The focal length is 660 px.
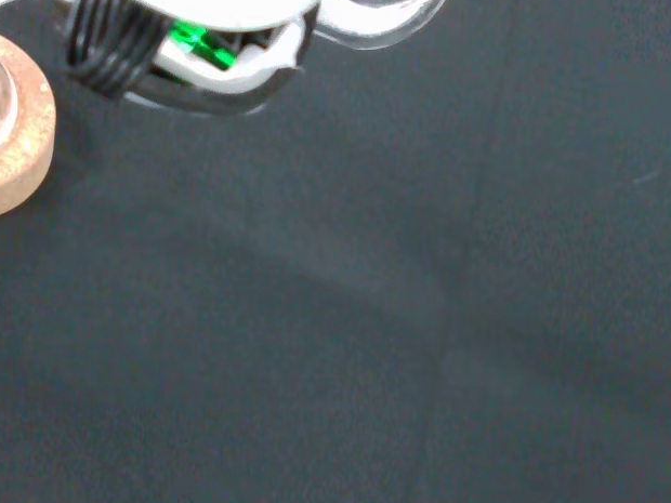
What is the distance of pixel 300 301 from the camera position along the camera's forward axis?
1.070ft

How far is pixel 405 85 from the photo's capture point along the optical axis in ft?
1.324

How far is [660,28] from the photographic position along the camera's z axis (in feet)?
1.773

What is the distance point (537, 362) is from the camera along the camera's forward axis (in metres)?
0.374

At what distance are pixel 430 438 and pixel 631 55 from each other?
0.352 meters

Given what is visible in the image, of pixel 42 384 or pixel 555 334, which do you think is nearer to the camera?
pixel 42 384

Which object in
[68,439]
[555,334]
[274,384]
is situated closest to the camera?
[68,439]

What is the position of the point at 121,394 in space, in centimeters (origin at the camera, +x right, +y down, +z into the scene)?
(-8.9, 6.0, 27.8)

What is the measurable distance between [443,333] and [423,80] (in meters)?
0.161

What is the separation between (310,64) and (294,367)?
0.175 meters

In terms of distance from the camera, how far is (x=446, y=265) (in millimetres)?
371

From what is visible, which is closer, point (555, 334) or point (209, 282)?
point (209, 282)

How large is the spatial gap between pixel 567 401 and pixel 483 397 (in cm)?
5.7

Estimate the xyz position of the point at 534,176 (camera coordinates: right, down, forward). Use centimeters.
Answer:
(12.7, -4.8, 42.3)

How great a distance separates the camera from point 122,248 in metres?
0.299

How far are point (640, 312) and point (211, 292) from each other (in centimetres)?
27.6

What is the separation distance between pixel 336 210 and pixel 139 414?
14.3cm

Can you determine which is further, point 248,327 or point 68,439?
point 248,327

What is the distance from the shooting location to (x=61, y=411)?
266 millimetres

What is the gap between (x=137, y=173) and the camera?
12.34 inches

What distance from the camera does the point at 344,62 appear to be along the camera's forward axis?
39.0cm

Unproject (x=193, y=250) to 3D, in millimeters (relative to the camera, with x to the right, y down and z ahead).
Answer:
(-67, -1, 312)

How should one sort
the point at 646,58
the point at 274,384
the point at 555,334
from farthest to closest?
1. the point at 646,58
2. the point at 555,334
3. the point at 274,384
